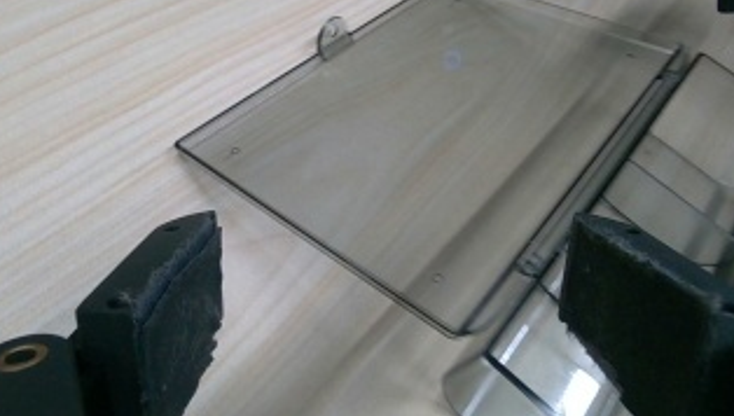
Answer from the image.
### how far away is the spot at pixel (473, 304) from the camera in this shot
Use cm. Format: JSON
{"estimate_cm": 18.6}

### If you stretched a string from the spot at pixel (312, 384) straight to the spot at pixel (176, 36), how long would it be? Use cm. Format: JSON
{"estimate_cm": 15.8}

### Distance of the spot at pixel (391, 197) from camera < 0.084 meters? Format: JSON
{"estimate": false}

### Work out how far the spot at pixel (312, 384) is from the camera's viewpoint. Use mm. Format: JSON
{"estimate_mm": 159}

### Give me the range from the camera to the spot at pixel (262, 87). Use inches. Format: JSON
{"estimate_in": 8.5}

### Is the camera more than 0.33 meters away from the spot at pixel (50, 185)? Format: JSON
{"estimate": false}

